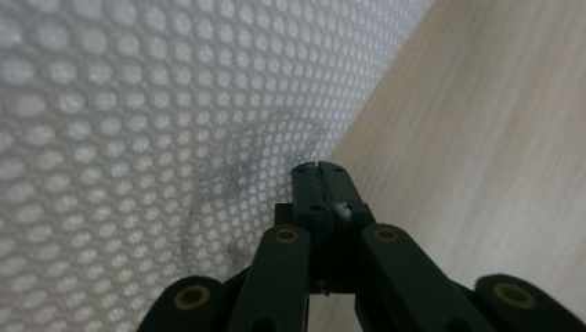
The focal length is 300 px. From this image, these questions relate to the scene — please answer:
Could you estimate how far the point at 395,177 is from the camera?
0.12 m

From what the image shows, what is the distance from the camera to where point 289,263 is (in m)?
0.06

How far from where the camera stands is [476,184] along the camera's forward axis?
11.6 cm

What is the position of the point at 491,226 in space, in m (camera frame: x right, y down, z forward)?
(0.075, 0.023, 0.112)

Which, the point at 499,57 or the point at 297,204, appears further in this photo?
the point at 499,57

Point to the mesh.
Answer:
(138, 118)

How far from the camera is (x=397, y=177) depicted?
0.384 ft

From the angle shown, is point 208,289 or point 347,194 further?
point 347,194

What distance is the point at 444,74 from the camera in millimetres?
129

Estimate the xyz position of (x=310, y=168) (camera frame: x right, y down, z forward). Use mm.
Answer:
(6, 1, 107)

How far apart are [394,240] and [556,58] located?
13.1cm

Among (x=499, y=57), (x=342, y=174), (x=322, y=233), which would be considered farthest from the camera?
(x=499, y=57)

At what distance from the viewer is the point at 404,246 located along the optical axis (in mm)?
65

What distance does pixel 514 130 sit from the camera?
0.400 feet

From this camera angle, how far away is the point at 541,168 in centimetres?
11.8

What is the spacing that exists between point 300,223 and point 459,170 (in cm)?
7.5

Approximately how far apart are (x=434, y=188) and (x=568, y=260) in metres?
0.05
